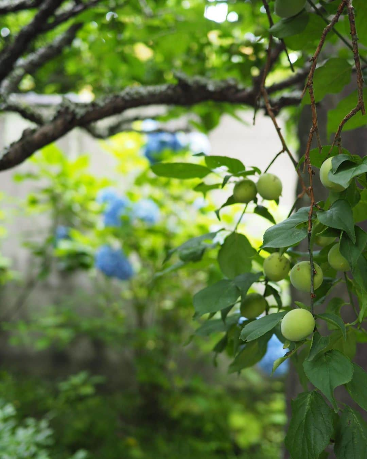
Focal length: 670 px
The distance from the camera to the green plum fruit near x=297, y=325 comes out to 0.66 m.
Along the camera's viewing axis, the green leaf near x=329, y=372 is 0.63 m out.
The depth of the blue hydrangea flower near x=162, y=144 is 2.36 m.
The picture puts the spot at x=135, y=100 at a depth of 1.26 m.
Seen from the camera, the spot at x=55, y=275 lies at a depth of 3.35 m.
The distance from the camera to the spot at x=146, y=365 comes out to 2.56 m.
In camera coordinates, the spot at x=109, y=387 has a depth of 3.16 m.
